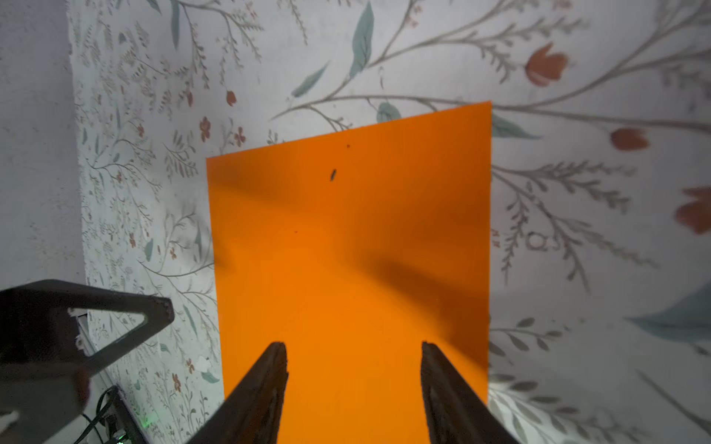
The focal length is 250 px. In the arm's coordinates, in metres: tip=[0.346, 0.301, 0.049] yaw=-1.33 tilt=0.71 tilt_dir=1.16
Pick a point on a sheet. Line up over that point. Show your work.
Sheet: pixel (349, 249)
Where the gripper would land: (387, 324)
Error right in the picture ≈ -0.021 m
Error up in the picture ≈ 0.032 m
Picture right, in the arm's axes = (cos(yaw), sin(yaw)) = (cos(-1.33), sin(-1.33)) = (0.238, -0.971)
Picture up, in the arm's axes = (-sin(yaw), cos(yaw)) = (0.971, 0.238)
Move = error right · picture right + error up · picture up = -0.021 · (0.238, -0.971) + 0.032 · (0.971, 0.238) = (0.026, 0.028) m
Goal = tip + move = (0.346, 0.301) + (0.026, 0.028) = (0.372, 0.329) m
Length of the move = √(0.026² + 0.028²) = 0.038 m
Lined up before moving (within 0.02 m)? 0.038 ≥ 0.02, so no
